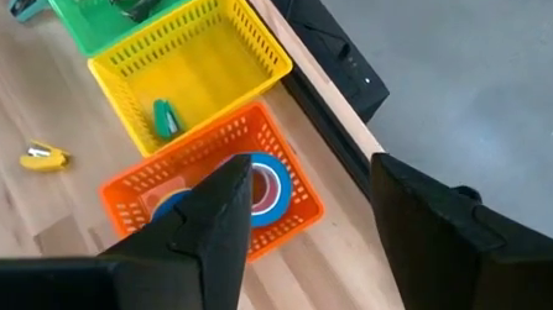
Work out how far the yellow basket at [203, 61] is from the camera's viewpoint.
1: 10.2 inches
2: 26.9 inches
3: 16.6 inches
3: 16.6 inches
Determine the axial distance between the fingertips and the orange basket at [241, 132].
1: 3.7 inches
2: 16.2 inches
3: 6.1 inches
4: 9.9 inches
4: 9.9 inches
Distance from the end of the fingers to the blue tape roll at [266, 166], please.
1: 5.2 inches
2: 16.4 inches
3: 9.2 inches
3: 9.2 inches
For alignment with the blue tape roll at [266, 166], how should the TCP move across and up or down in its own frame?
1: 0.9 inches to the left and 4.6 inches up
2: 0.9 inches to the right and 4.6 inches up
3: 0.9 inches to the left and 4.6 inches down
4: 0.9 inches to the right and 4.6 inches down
3: 0.9 inches to the left and 4.6 inches down
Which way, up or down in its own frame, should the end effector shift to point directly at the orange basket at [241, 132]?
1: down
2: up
1: down
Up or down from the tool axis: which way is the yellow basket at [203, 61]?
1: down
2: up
1: down
